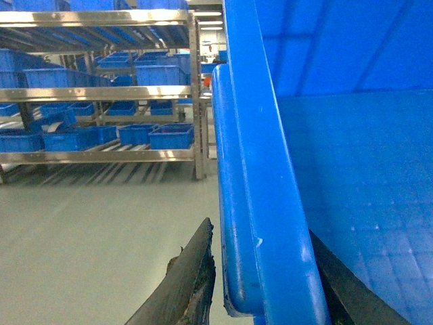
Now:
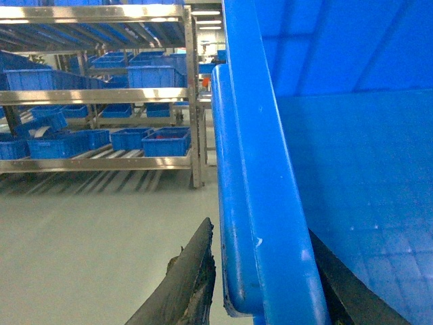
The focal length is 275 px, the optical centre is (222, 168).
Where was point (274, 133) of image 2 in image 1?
moved
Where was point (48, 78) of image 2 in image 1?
[63, 77]
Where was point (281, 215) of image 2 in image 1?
moved
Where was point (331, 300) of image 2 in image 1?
on the gripper
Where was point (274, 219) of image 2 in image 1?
moved
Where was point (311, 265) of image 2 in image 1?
on the gripper
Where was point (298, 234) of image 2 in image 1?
on the gripper
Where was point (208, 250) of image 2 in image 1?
on the gripper
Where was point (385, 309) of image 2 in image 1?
on the gripper
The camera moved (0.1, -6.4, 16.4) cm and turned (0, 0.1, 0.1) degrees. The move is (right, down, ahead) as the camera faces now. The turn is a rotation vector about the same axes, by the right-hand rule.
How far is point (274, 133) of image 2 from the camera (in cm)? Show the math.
In image 1: it moved, so can't triangulate
Estimated depth ≈ 8.8 cm
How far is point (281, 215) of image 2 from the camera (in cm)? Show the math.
In image 1: it moved, so can't triangulate
Estimated depth ≈ 7.5 cm
